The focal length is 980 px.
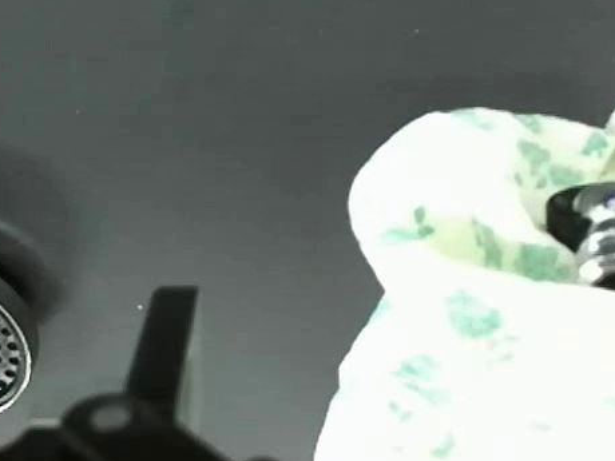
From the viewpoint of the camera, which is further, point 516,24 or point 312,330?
point 312,330

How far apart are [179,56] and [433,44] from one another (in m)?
0.111

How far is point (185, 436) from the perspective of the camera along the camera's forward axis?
0.368 feet

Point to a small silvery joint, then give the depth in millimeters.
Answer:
[611,243], 218 millimeters

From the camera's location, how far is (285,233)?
0.474 metres

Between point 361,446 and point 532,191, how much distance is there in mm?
87

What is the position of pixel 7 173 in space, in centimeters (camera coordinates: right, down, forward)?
(-14.5, -2.8, 46.9)

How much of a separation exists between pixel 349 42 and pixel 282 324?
0.157m

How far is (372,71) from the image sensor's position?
1.398 feet

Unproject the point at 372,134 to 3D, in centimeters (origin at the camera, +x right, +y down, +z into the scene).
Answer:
(2.9, -4.4, 44.2)

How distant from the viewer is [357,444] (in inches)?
11.08

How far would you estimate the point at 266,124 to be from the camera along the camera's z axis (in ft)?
1.458

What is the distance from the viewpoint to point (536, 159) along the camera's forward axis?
0.276 meters

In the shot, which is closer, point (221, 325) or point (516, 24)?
point (516, 24)

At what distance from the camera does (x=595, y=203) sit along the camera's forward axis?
0.238 metres

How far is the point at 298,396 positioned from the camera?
52.8 cm

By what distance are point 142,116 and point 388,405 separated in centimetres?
22.4
